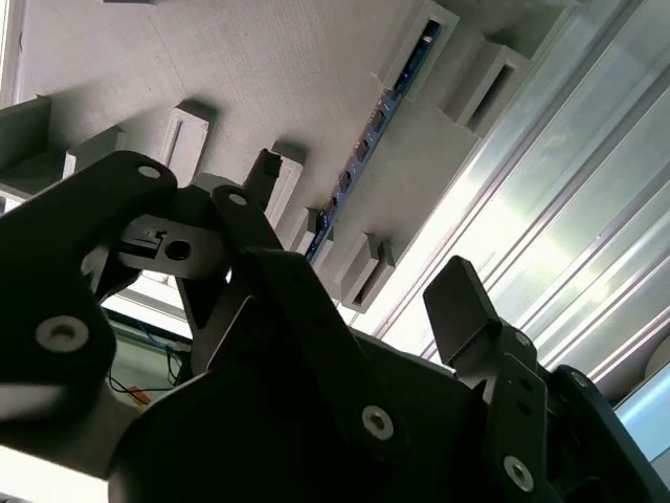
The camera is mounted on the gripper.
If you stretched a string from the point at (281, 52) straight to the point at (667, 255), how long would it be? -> 0.247 meters
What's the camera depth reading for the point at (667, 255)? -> 0.243 meters
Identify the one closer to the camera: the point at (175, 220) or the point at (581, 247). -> the point at (175, 220)
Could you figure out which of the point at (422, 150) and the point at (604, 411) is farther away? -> the point at (422, 150)
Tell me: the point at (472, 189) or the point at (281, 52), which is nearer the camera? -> the point at (281, 52)
